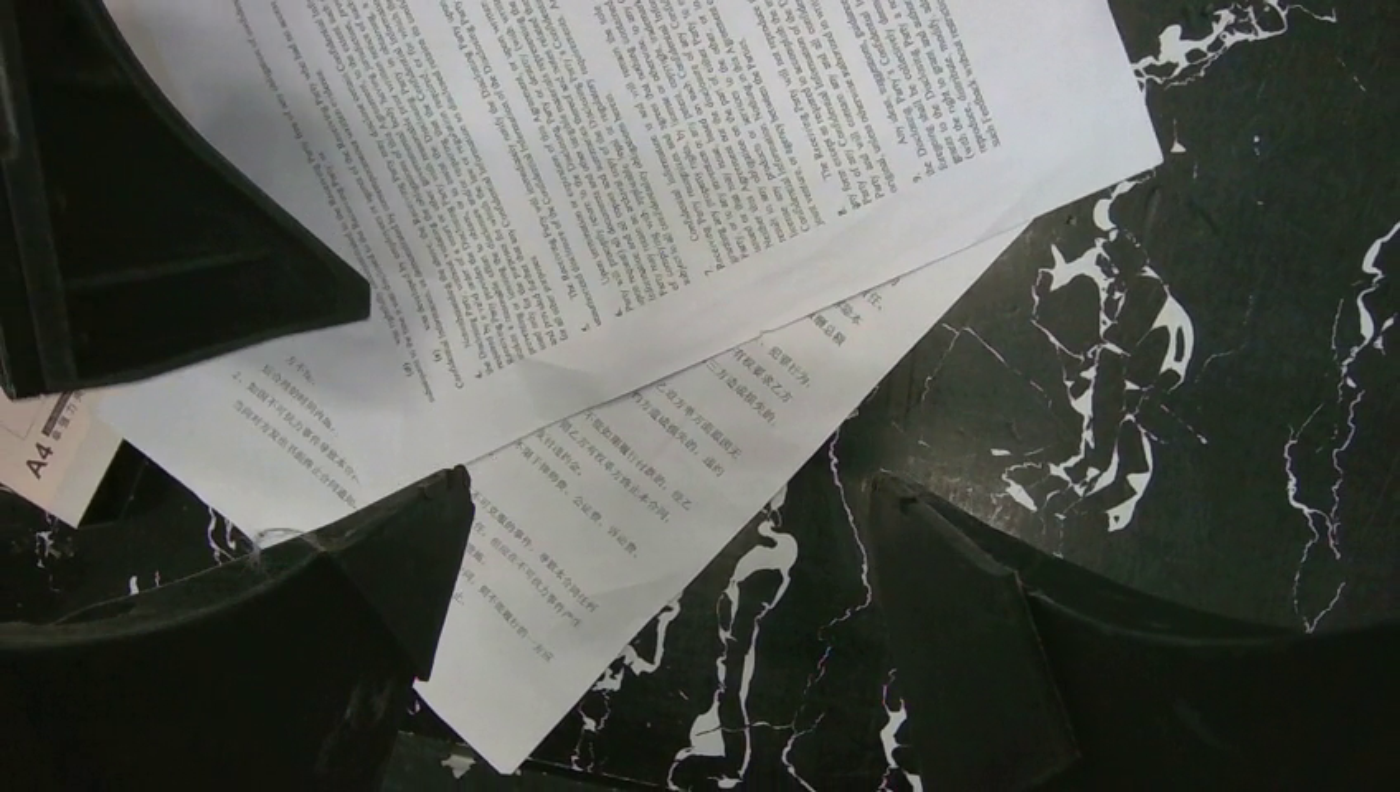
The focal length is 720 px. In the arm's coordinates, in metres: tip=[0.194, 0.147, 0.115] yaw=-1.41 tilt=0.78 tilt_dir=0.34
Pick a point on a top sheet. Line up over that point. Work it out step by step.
Top sheet: pixel (610, 180)
Going straight down, the gripper lands at: (726, 423)
Error right in the image ≈ -0.039 m
Error up in the image ≈ 0.082 m
Image right, in the arm's axes = (cos(yaw), sin(yaw)) = (cos(-1.41), sin(-1.41)) = (0.160, -0.987)
Image up, in the arm's axes = (-sin(yaw), cos(yaw)) = (0.987, 0.160)
Move = error right × image right + error up × image up = -0.039 × (0.160, -0.987) + 0.082 × (0.987, 0.160) = (0.075, 0.052) m
New position = tip + move = (0.194, 0.147) + (0.075, 0.052) = (0.269, 0.199) m
Distance to move = √(0.075² + 0.052²) = 0.091 m
Lined up to begin with (within 0.02 m)? 0.091 ≥ 0.02, so no
